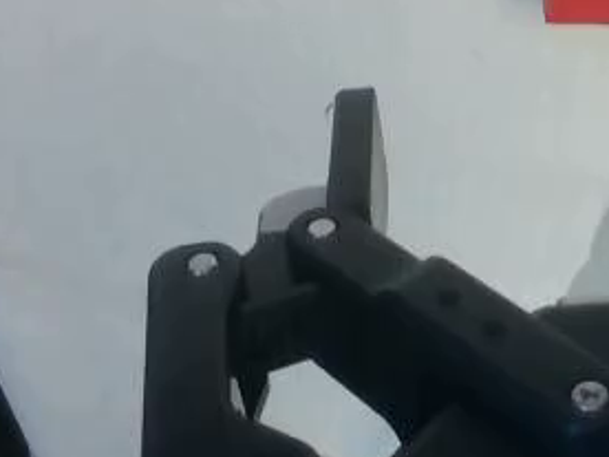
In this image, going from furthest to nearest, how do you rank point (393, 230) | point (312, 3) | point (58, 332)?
point (58, 332) > point (393, 230) > point (312, 3)

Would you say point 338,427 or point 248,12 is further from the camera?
point 338,427

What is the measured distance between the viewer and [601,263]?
28.79 inches

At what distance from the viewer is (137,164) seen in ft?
2.329

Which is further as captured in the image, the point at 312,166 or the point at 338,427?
the point at 338,427

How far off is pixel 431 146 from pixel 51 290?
9.44 inches

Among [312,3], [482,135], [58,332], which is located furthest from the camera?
[58,332]

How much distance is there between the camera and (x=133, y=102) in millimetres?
682

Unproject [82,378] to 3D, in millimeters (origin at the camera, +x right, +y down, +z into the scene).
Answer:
(-133, 91, 833)

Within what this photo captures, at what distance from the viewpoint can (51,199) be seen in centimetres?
73.1

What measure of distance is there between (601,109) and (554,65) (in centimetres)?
3.7

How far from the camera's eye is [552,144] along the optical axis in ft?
2.222

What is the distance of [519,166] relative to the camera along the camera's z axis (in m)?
0.689

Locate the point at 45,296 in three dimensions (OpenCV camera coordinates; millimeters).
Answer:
(-146, 39, 785)

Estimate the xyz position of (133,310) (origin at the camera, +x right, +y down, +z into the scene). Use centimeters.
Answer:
(-9.8, 4.7, 78.8)

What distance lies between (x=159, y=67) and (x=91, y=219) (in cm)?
11.3

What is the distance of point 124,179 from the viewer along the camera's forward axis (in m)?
0.718

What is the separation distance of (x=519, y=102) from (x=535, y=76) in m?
0.017

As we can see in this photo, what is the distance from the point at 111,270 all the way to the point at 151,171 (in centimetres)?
8.1

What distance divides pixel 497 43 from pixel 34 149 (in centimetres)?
24.4

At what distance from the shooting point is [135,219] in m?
0.737

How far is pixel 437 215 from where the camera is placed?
717 mm
